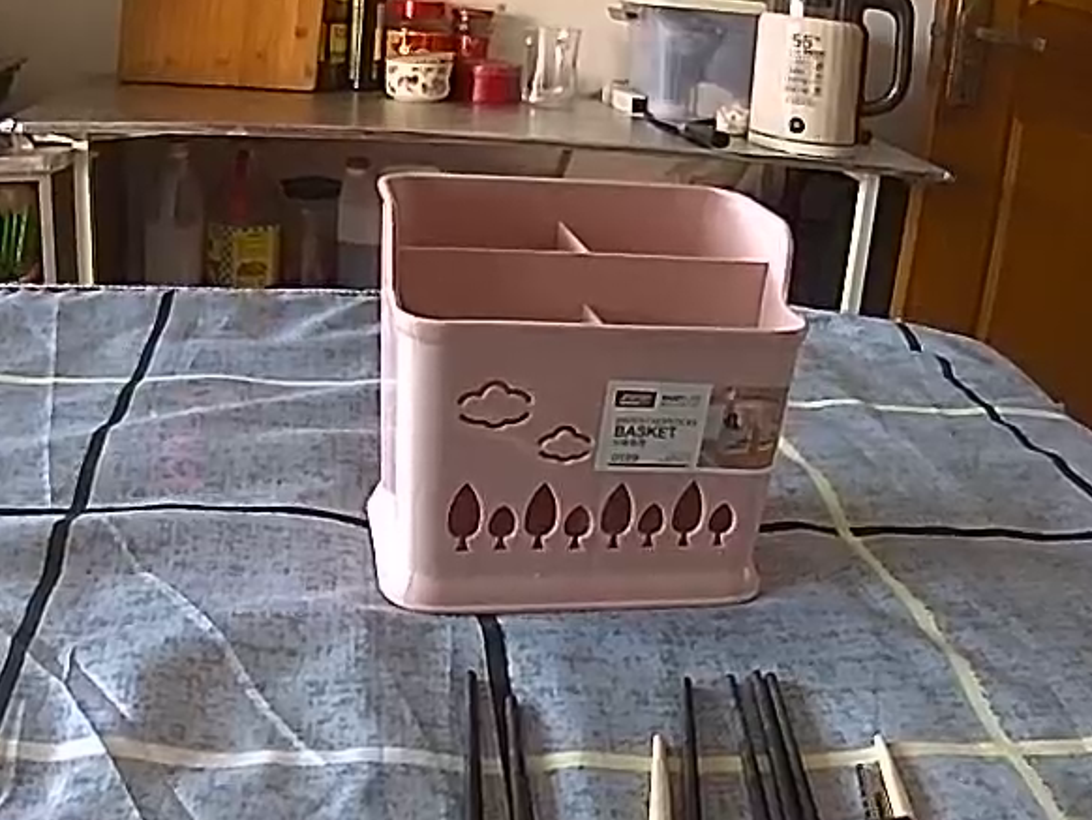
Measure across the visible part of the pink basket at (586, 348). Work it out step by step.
Real size ≈ 14.5 cm
Edge pixels: (383, 391), (787, 405)
Size in the image = √((787 − 383)² + (405 − 391)²) = 404 px
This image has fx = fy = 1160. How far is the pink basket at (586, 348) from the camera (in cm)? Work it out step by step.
Distance from the camera = focal length × real size ÷ size in the image = 1160 × 14.5 ÷ 404 = 41.6 cm
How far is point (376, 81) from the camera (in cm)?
167.4
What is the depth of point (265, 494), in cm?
49.1
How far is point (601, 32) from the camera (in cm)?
171.2
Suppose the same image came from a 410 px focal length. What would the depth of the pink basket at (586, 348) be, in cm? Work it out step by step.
Distance from the camera = focal length × real size ÷ size in the image = 410 × 14.5 ÷ 404 = 14.7 cm
